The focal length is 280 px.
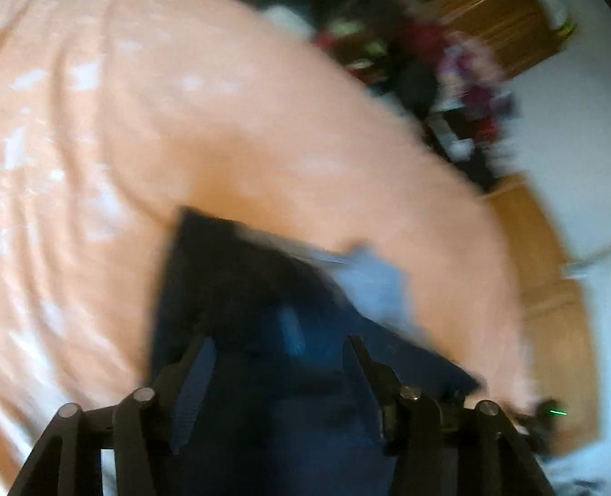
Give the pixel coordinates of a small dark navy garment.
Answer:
(256, 276)

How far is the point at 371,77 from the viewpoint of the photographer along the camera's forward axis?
1.208 meters

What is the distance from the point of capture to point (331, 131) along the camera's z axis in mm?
468

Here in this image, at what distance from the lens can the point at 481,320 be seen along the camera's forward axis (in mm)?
660

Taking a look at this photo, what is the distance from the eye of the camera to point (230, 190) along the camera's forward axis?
0.240 meters

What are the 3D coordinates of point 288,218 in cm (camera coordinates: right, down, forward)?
(-1.6, -3.0, 28.1)

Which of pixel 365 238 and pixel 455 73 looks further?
pixel 455 73

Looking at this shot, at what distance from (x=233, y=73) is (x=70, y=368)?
1.303ft

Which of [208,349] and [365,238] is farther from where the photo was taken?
[365,238]

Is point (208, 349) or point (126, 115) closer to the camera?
point (208, 349)

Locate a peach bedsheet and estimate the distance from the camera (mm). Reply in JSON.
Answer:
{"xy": [56, 148], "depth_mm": 129}

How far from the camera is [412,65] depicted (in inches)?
40.34

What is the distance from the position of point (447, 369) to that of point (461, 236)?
0.590m

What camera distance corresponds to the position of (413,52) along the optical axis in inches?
38.79

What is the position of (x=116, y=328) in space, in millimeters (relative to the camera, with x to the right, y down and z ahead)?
(-105, 43, 126)

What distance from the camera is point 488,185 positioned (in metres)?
1.215

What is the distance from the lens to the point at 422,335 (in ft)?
1.340

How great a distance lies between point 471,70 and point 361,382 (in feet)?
5.574

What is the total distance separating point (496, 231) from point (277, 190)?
1.095 metres
